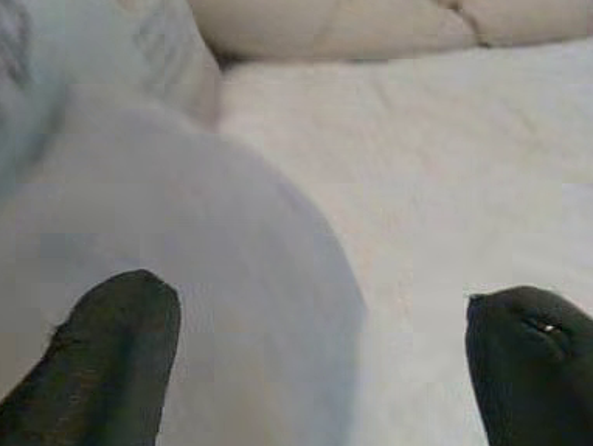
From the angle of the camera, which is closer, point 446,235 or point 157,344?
point 157,344

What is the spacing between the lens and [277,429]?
245mm

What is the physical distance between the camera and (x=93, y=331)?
0.260 feet

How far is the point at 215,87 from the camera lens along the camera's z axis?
0.914m

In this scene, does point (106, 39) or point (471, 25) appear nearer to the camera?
point (106, 39)

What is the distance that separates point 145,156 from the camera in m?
0.344

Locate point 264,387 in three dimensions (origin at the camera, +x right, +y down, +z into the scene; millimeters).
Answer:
(-13, 67, 254)

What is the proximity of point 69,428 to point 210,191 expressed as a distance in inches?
10.88

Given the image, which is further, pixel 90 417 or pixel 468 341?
pixel 468 341

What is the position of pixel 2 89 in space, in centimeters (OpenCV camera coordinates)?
(-13.6, -6.2, 29.3)

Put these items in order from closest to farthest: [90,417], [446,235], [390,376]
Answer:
[90,417] → [390,376] → [446,235]

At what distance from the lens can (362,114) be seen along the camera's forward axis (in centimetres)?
85.9

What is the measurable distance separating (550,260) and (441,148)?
246 millimetres

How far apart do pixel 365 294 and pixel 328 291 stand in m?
0.148

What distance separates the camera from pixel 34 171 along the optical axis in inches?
11.47

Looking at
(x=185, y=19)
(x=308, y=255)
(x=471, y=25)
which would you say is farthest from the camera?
(x=471, y=25)

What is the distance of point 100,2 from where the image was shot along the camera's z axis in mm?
465

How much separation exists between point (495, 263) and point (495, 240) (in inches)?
1.47

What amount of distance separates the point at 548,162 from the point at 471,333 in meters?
0.683

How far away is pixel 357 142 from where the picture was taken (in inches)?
30.87

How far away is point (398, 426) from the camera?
398 mm

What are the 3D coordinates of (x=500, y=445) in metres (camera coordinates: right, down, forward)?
(0.028, 0.031, 0.088)

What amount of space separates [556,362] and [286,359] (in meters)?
0.213
